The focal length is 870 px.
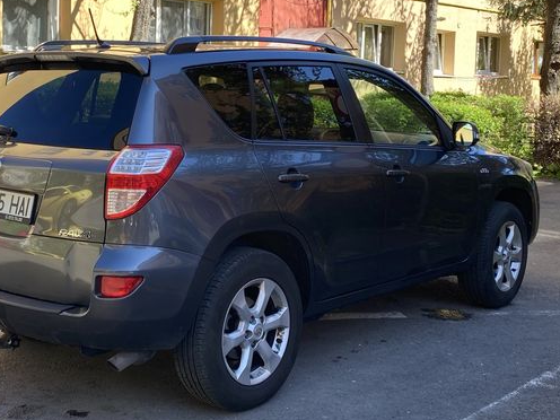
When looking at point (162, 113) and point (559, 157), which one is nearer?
point (162, 113)

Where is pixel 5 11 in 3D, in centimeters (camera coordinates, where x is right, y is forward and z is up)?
(-432, 1321, 310)

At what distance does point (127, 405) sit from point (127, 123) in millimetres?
1421

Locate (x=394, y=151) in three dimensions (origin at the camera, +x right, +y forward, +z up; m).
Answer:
(0.69, 5.25, 0.35)

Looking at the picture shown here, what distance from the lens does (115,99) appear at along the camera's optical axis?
397 cm

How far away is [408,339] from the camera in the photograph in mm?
5545

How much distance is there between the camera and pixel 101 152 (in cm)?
385

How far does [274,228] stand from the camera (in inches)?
170

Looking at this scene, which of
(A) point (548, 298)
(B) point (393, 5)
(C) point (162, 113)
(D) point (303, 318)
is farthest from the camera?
(B) point (393, 5)

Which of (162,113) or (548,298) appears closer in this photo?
(162,113)

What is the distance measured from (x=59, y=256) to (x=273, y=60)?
159cm

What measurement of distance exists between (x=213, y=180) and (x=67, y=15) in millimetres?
10697

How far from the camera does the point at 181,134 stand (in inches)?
156

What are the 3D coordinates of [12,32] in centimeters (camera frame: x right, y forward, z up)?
(-425, 1342, 282)

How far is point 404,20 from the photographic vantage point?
21.1 m

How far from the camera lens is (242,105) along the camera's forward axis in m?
4.36

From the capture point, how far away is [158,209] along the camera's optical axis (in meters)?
3.79

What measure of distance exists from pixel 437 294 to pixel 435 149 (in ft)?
4.81

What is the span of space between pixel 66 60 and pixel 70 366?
171 cm

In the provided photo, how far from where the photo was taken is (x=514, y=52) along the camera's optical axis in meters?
25.6

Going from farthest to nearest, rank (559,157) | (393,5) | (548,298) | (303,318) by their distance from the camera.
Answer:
(393,5) > (559,157) > (548,298) > (303,318)

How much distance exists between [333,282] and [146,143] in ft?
4.83

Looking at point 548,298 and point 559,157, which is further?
point 559,157
